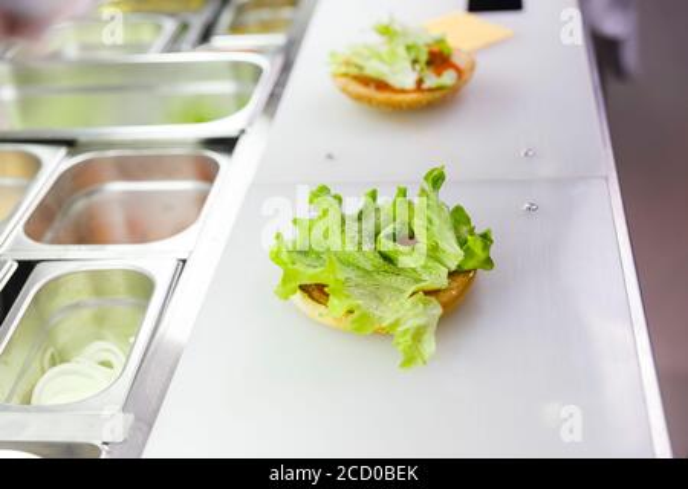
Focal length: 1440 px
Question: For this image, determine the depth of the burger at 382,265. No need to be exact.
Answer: It's roughly 85 centimeters from the lens.

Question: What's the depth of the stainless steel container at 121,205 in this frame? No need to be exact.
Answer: 117 centimeters, roughly.

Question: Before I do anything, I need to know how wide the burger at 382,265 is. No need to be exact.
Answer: Probably around 13 centimeters.

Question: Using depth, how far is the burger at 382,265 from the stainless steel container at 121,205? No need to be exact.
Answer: approx 37 centimeters

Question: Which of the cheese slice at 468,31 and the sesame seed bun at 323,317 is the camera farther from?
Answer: The cheese slice, it's more distant.

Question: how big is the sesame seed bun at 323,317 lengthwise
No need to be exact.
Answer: My estimate is 10 centimeters.

